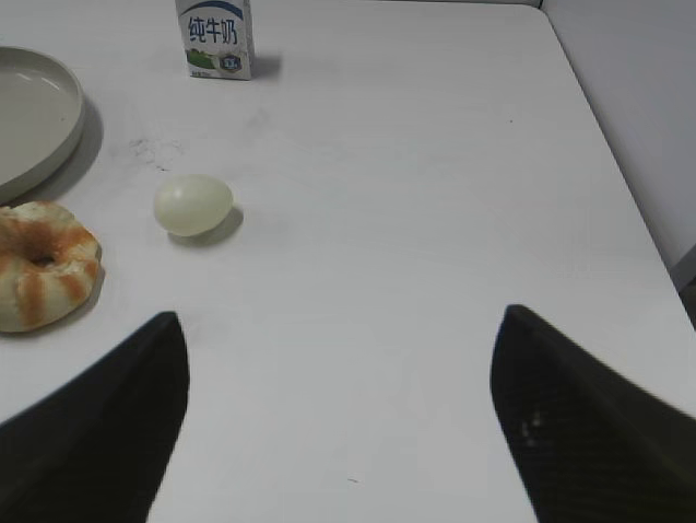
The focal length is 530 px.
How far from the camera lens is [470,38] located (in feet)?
2.014

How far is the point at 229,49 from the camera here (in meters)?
0.537

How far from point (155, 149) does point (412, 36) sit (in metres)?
0.321

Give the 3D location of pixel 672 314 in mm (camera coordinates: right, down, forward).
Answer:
(230, 37, 384)

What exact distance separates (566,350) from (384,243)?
1.114ft

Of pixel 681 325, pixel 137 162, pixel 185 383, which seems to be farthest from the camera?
pixel 137 162

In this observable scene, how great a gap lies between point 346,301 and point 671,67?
32.7 centimetres

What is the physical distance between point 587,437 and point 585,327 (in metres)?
0.325

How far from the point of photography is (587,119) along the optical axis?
1.709 feet

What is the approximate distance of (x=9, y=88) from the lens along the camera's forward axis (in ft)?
1.770

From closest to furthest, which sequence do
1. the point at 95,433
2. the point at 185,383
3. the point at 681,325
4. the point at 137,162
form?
the point at 95,433 < the point at 185,383 < the point at 681,325 < the point at 137,162

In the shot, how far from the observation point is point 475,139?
1.666 ft

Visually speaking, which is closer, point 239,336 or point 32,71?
point 239,336

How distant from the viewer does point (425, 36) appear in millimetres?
620

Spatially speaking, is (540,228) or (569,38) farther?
(569,38)

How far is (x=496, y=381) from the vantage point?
0.120 m

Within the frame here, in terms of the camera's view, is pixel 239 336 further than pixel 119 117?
No

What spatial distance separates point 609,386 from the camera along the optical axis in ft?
0.284

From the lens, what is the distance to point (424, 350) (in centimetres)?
37.2

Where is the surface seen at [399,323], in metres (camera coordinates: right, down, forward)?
(0.037, 0.044, 0.388)

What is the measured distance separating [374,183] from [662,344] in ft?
0.830

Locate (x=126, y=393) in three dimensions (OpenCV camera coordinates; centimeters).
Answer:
(-3.7, 2.2, 9.0)

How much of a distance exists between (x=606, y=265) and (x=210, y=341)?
0.302m
